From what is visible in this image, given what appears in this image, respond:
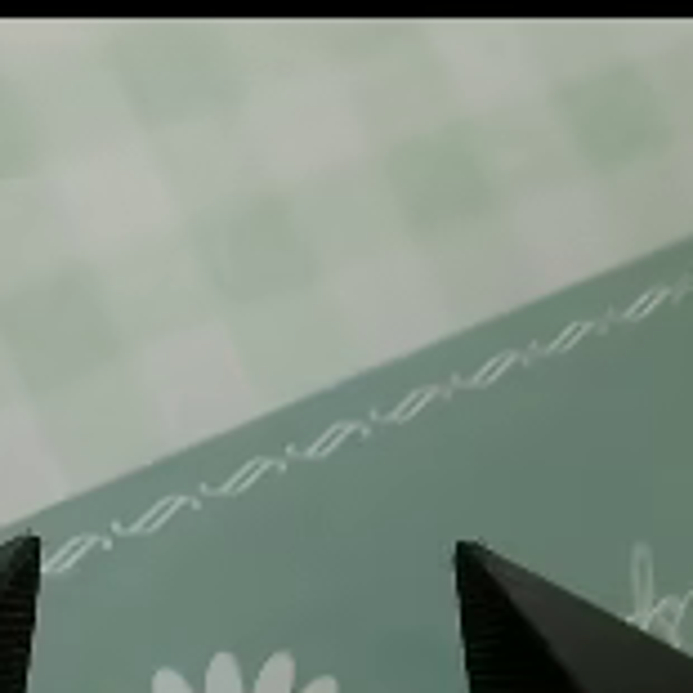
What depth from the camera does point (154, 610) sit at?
0.37 metres

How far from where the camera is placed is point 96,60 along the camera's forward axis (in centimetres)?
38.5

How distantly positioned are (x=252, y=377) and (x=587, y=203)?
14.9cm

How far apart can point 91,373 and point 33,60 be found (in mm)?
113

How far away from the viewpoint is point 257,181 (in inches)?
15.54

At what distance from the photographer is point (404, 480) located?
39.6 centimetres

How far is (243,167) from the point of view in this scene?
1.292 feet

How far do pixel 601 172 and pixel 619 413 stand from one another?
0.09 metres

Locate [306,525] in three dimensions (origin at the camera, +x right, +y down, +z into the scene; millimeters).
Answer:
(-14, 65, 385)

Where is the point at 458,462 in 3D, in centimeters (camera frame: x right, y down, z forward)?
(4.1, 4.3, 40.2)

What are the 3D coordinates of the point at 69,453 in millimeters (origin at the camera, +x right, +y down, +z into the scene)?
(-96, 37, 366)

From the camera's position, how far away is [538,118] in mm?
427

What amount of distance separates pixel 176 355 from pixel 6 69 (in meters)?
0.12

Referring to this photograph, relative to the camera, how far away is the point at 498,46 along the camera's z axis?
1.402 feet

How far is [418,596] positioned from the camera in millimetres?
393

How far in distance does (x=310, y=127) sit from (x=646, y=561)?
0.683 feet

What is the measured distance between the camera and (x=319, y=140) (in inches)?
15.87

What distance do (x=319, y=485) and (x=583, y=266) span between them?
13.4cm
